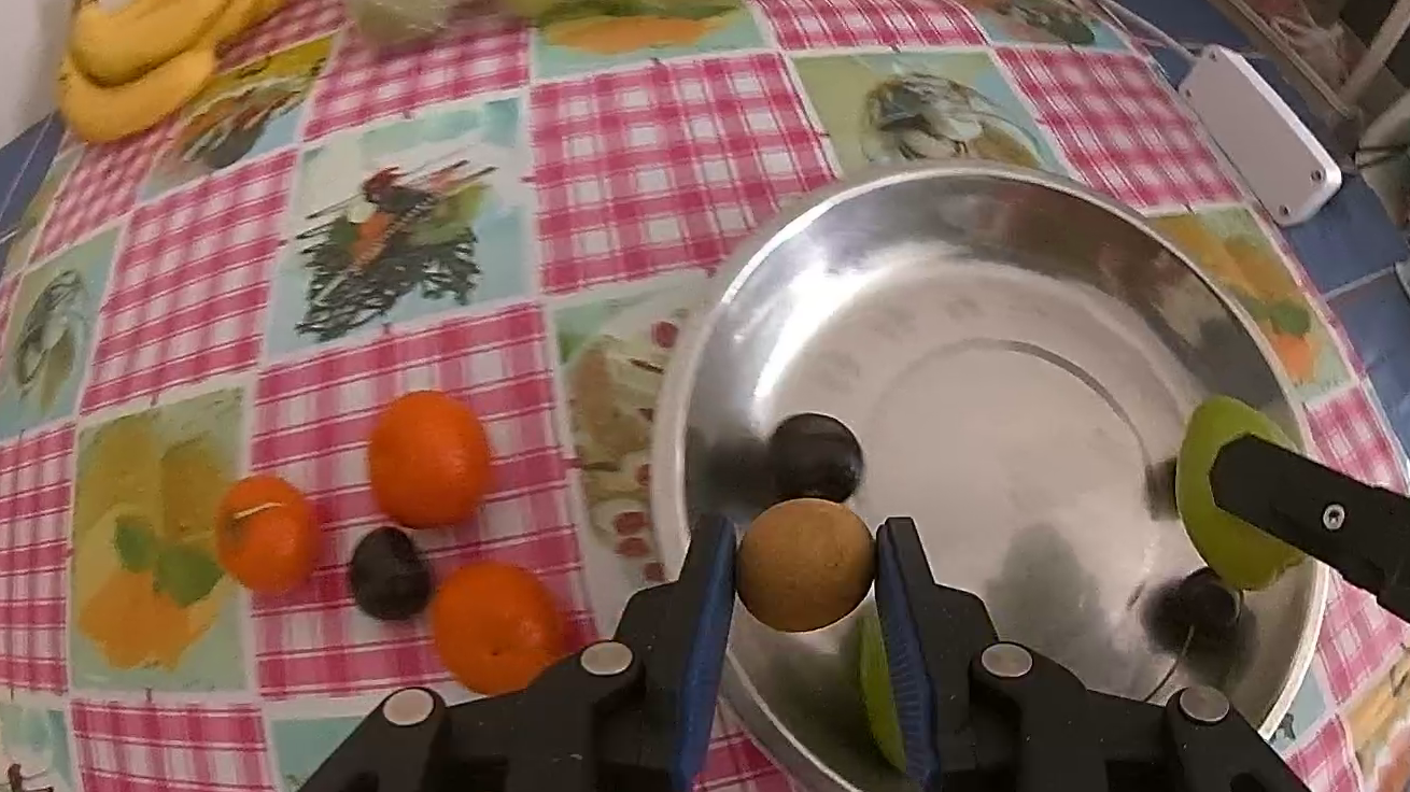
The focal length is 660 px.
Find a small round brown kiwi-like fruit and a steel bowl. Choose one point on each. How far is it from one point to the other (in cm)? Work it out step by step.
Small round brown kiwi-like fruit: pixel (806, 555), depth ≈ 10.5 cm
Steel bowl: pixel (1015, 352), depth ≈ 23.4 cm
Difference in the image plane ≈ 8.6 cm
Depth difference = 23.4 - 10.5 = 12.9 cm
Distance = sqrt(difference in the image plane^2 + depth difference^2) = sqrt(8.6^2 + 12.9^2) = 15.5 cm
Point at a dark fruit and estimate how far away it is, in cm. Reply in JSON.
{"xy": [388, 570], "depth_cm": 15.1}
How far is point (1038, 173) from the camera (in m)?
0.237
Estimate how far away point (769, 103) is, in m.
0.283
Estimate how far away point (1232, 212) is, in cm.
30.1
